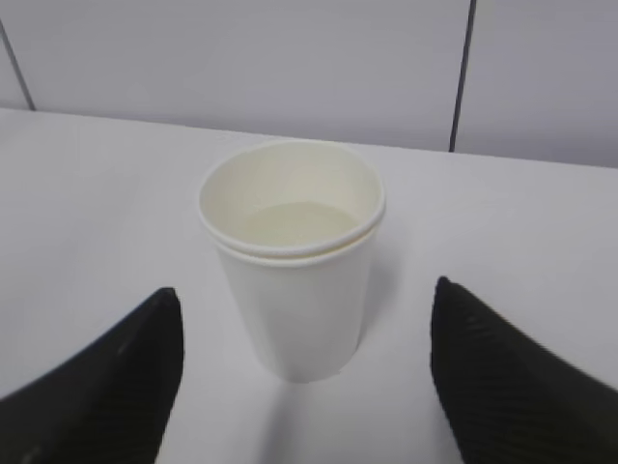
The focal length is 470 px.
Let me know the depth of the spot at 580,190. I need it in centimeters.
I'd estimate 31.8 centimeters.
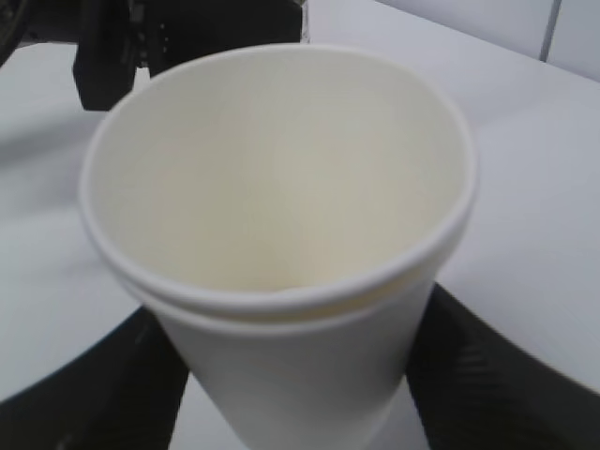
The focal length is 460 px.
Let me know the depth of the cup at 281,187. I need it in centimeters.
I'd estimate 13.6 centimeters.
